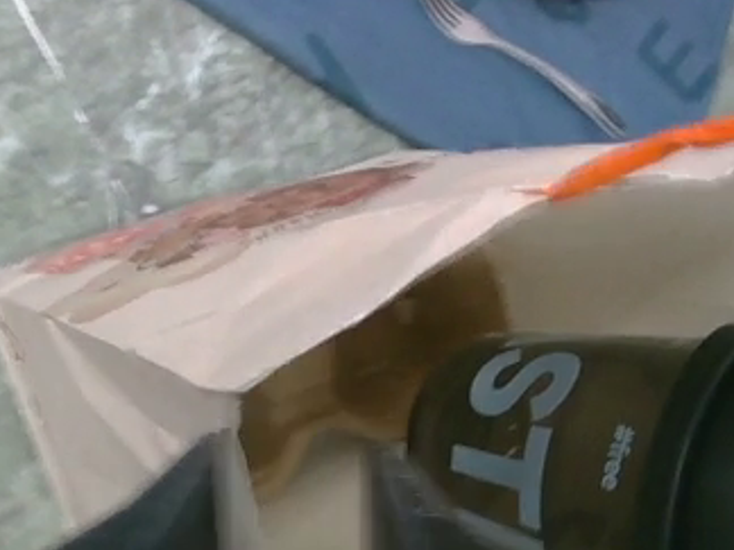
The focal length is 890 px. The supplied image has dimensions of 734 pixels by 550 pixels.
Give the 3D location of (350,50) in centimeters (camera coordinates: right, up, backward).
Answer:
(-1.0, 12.2, -49.9)

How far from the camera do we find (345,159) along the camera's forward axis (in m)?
0.488

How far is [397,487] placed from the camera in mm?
121

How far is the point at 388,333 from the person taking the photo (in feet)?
1.330

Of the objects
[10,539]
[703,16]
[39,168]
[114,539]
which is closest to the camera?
[114,539]

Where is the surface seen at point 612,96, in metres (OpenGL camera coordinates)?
(0.156, 0.113, -0.580)

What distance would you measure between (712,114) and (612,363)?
1.462ft

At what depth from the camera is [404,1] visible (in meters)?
0.530

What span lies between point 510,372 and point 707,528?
0.070 m

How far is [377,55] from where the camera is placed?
19.97 inches

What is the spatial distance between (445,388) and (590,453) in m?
0.058

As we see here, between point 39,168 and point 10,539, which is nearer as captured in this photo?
point 10,539

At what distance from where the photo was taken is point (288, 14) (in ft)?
1.609

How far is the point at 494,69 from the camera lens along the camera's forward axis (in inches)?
21.40

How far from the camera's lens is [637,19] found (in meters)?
0.612

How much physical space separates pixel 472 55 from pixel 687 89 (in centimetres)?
16.9

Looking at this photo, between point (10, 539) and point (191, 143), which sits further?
point (191, 143)

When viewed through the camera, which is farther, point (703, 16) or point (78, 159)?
point (703, 16)

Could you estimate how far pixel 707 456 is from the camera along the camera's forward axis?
20.0 cm

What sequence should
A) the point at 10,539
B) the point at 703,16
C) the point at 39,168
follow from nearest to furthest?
the point at 10,539 → the point at 39,168 → the point at 703,16

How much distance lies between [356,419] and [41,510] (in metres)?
0.143

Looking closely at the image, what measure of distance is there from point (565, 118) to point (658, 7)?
0.135 meters

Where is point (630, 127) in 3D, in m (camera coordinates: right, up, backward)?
(0.167, 0.092, -0.579)
